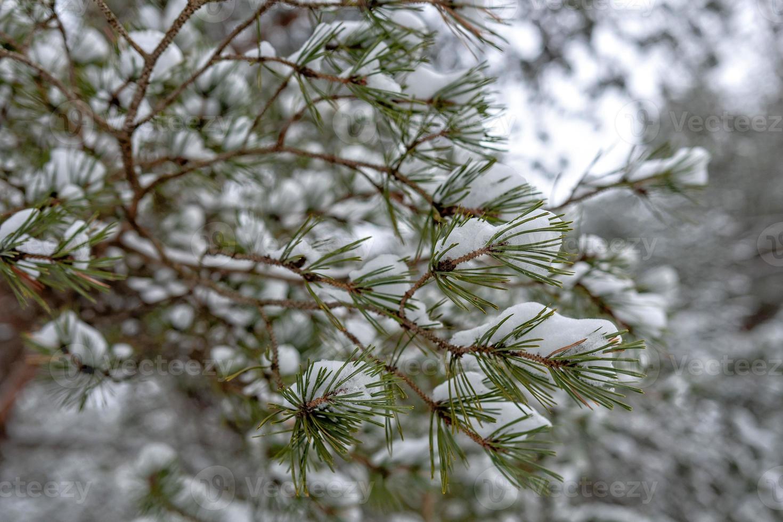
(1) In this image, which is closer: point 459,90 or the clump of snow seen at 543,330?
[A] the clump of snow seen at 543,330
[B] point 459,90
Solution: [A] the clump of snow seen at 543,330
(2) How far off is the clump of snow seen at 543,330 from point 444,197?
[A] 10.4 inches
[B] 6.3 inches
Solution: [B] 6.3 inches
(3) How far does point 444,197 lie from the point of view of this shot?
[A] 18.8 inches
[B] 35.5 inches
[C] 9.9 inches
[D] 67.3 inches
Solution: [A] 18.8 inches
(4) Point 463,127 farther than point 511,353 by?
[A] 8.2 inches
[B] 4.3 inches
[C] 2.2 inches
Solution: [B] 4.3 inches
